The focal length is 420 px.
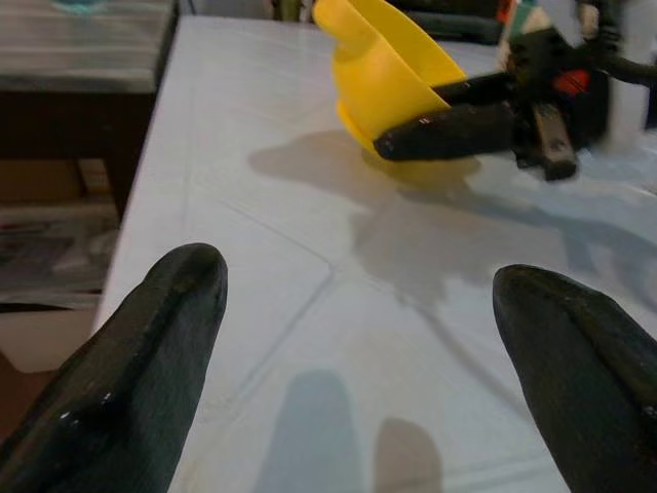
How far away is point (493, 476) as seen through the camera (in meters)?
0.122

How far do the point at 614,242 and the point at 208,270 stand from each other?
232 millimetres

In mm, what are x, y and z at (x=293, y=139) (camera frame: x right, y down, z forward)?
(-28, -76, 300)

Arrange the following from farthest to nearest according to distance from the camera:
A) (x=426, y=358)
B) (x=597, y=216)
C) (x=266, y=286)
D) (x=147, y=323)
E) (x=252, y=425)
(x=597, y=216) > (x=266, y=286) > (x=426, y=358) > (x=252, y=425) > (x=147, y=323)

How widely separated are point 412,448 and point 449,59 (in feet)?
0.857

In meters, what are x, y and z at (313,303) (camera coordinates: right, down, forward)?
(-0.007, 0.024, 0.170)

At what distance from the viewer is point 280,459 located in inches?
4.68

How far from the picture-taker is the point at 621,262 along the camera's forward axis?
0.215 m

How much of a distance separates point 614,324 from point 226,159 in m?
0.237

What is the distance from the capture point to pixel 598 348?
0.065m

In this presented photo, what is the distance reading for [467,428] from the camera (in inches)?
5.23

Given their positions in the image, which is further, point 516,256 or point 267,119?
point 267,119

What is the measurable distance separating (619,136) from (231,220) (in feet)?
0.595

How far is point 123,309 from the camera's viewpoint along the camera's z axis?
0.070 metres

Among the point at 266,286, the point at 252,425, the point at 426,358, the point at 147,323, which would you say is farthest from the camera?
the point at 266,286

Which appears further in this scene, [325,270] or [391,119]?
[391,119]

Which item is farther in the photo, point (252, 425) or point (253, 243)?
point (253, 243)

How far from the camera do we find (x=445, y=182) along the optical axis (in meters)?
0.266

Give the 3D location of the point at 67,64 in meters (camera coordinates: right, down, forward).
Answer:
(-0.247, -0.169, 0.386)

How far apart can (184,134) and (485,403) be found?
25.4 centimetres

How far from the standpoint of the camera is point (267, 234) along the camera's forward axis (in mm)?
204

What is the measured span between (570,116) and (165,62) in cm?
43.4

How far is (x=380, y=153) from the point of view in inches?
9.01
